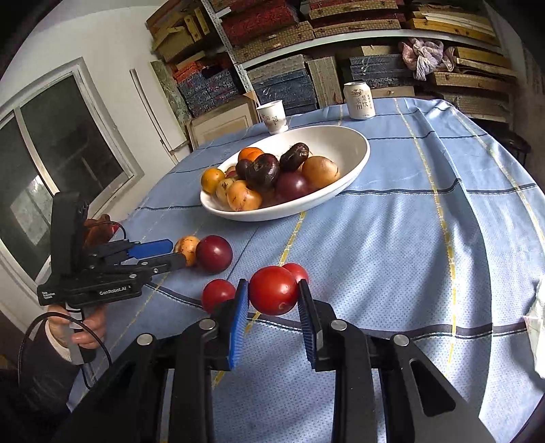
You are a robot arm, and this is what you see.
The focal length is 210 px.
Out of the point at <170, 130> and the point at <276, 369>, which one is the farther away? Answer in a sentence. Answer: Comparing the point at <170, 130> with the point at <276, 369>, the object at greater depth is the point at <170, 130>.
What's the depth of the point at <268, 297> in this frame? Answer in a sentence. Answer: The point at <268, 297> is at a depth of 10.7 cm.
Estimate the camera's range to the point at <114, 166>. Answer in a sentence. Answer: Relative to the camera, the point at <114, 166> sits at a depth of 110.3 cm.
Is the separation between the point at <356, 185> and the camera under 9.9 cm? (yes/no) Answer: No.
